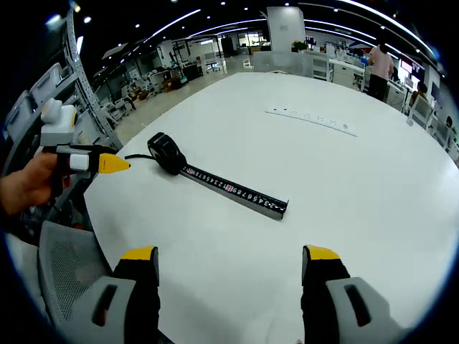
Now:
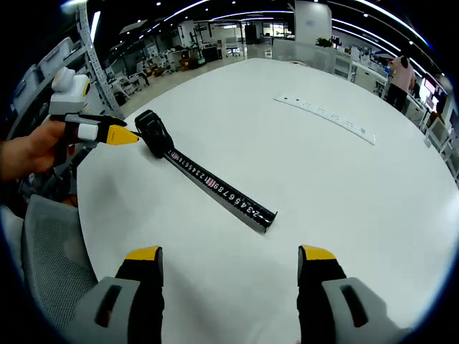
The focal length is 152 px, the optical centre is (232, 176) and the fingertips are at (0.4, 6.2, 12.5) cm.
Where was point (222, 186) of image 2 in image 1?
[240, 189]
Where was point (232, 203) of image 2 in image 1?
[251, 201]
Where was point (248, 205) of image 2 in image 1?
[264, 200]
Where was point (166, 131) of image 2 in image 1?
[179, 150]
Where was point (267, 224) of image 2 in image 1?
[282, 211]
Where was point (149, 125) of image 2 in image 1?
[164, 146]
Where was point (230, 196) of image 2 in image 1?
[248, 195]
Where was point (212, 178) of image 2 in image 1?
[230, 184]
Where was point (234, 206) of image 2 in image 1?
[253, 203]
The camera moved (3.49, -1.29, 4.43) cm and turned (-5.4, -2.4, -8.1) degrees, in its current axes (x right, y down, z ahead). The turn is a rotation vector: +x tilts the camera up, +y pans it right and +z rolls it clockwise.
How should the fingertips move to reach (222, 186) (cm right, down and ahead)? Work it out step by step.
Match in image 1: (240, 189)
Lens distortion: small
Without the rotation = (240, 189) rotated by (5.4, 2.4, 8.1) degrees = (245, 176)
Disparity in x = 245 - 222 = 23 px
Pixels from centre = 245 - 232 = 13 px
Depth = (focal length * move right - pixels from centre * move ahead) / disparity = (152 * 3.49 - 13 * 4.43) / 23 = (530.48 - 57.59) / 23 = 472.89 / 23 = 20.6 cm
Right of the camera = (x - centre x) * depth / focal length = (222 - 232) * 20.6 / 152 = -1.4 cm
Down from the camera = (y - centre y) * depth / focal length = (186 - 176) * 20.6 / 152 = 1.4 cm
From the fingertips = (right, down, depth) - fingertips = (-1.4, 1.4, 20.6) - (0.4, 6.2, 12.5) = (-1.8, -4.8, 8.1) cm
Is that point where the fingertips would close? no
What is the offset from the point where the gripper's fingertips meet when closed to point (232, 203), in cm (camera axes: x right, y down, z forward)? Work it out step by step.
Match in image 1: (251, 201)
Lens distortion: small
Without the rotation = (251, 201) rotated by (5.4, 2.4, 8.1) degrees = (255, 189)
Disparity in x = 255 - 232 = 23 px
Pixels from centre = 255 - 232 = 23 px
Depth = (focal length * move right - pixels from centre * move ahead) / disparity = (152 * 3.49 - 23 * 4.43) / 23 = (530.48 - 101.89) / 23 = 428.59 / 23 = 18.6 cm
Right of the camera = (x - centre x) * depth / focal length = (232 - 232) * 18.6 / 152 = 0.0 cm
Down from the camera = (y - centre y) * depth / focal length = (203 - 176) * 18.6 / 152 = 3.3 cm
From the fingertips = (right, down, depth) - fingertips = (0.0, 3.3, 18.6) - (0.4, 6.2, 12.5) = (-0.4, -2.9, 6.1) cm
Is that point where the fingertips would close? no
